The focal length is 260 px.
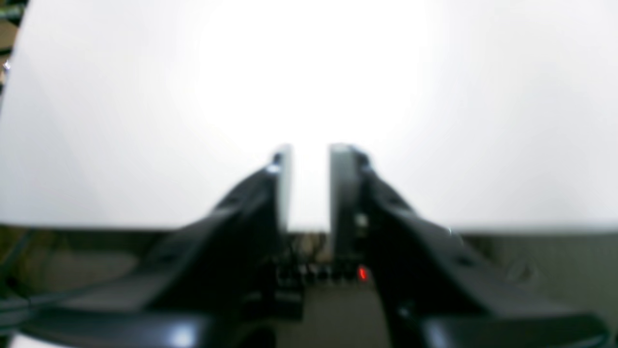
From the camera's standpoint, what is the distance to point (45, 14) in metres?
0.282

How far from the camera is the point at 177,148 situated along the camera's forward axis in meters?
0.216

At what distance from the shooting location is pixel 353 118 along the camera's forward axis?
19.0 cm

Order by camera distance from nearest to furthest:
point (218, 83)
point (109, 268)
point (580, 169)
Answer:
point (580, 169)
point (218, 83)
point (109, 268)

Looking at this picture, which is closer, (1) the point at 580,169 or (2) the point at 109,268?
(1) the point at 580,169

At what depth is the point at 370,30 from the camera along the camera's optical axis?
0.200m

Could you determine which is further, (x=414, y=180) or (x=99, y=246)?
(x=99, y=246)

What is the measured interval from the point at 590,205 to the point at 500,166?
0.055 m

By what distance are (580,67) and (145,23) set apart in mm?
352

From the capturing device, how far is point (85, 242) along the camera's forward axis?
1.107 metres

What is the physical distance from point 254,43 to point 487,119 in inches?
7.16

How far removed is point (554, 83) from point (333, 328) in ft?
3.107

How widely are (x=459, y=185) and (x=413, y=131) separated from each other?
0.046 m

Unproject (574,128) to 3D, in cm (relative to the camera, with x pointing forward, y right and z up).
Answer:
(15.8, 16.0, 2.9)

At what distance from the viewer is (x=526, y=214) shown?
159 mm

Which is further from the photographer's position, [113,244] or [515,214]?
[113,244]

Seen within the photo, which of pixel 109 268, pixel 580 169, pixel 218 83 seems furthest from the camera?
pixel 109 268

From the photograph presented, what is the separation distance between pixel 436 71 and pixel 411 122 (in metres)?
0.043

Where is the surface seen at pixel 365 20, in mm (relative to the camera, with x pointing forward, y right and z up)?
(202, 40, 121)

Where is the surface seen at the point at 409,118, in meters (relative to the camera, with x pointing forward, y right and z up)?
(0.181, 0.066, 0.041)

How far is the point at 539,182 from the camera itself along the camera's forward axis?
161mm

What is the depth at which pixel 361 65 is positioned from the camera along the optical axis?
0.196 metres

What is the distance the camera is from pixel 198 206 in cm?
20.2
